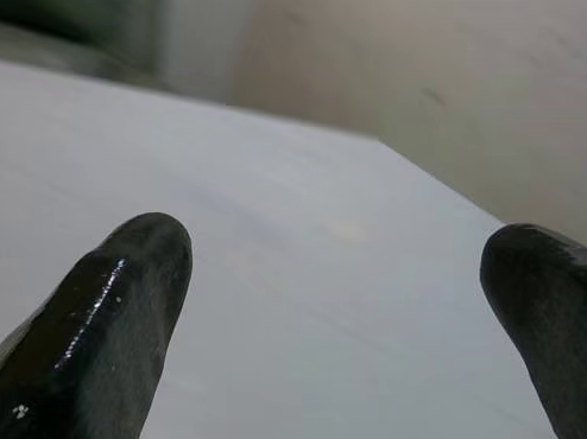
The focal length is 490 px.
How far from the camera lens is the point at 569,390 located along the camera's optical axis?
2.94 inches

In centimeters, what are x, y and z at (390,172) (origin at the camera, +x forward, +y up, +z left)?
(75.9, 7.4, -15.4)

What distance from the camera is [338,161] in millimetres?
709

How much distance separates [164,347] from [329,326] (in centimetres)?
23.4

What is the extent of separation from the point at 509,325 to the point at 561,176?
3.101ft

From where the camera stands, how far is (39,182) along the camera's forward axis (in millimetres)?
353

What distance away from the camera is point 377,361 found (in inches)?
11.62

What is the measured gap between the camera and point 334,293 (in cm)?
35.5

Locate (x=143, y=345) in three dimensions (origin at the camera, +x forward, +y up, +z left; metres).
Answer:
(0.077, -0.020, 0.024)

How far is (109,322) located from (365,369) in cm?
24.1

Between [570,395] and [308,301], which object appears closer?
[570,395]

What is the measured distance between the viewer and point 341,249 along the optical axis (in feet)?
1.418

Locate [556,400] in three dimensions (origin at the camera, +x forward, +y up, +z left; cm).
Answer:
(7.8, -3.0, -4.3)

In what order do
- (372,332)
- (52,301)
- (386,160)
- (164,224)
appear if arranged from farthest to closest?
(386,160)
(372,332)
(164,224)
(52,301)

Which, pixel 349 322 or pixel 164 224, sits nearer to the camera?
pixel 164 224

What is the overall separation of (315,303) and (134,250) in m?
0.263

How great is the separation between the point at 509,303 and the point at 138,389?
6.9 cm

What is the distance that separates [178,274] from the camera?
9.3 centimetres

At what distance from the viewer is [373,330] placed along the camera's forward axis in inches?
12.84

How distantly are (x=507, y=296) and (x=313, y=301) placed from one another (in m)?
0.246

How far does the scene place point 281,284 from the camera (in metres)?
0.341

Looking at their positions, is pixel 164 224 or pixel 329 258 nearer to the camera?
pixel 164 224

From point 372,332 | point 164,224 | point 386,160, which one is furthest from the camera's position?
point 386,160
